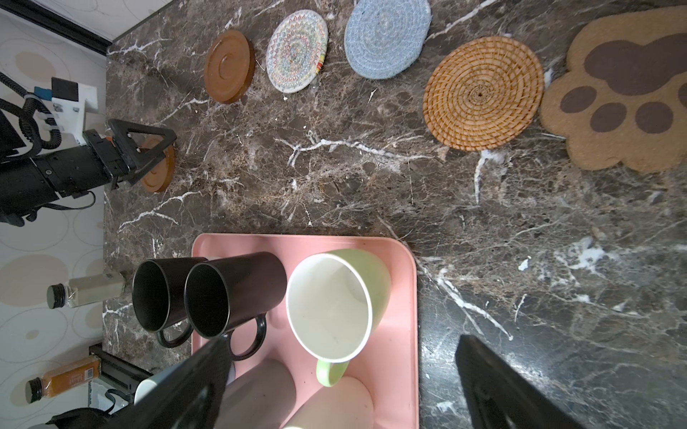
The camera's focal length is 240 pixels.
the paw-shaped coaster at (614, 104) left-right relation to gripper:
Right.
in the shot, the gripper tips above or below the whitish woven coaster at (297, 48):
Below.
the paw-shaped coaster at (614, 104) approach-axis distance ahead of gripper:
15.1 cm.
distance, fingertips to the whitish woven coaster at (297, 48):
36.9 cm.
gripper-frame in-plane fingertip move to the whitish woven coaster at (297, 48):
Left 6.1 cm / up 12.9 cm.
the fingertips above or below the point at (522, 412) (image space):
Above.
